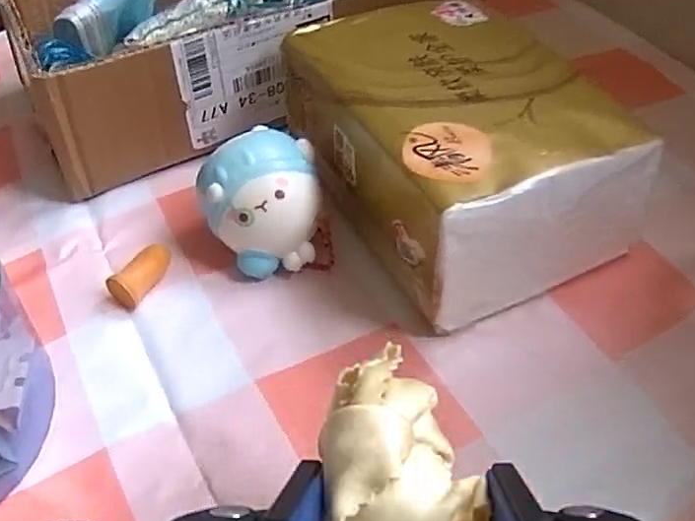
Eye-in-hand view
- Looking at the blue plush toy, how wide is it?
- Somewhere near 44 millimeters.
- How far off is the blue plush toy from whoever took this picture?
- 256 millimeters or so.
- Between the box near (134, 112) and the gold tissue pack near (491, 174), which is nearer the lens?
- The gold tissue pack, it seems.
